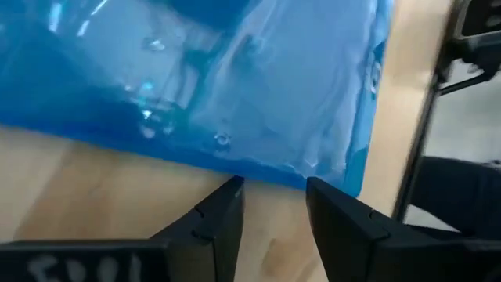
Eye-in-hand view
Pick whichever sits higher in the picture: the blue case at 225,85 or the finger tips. the blue case at 225,85
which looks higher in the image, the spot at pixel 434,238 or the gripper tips the gripper tips
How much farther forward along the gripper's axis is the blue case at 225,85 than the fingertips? 0.9 centimetres
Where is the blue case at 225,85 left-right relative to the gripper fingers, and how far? 2.1 centimetres to the left
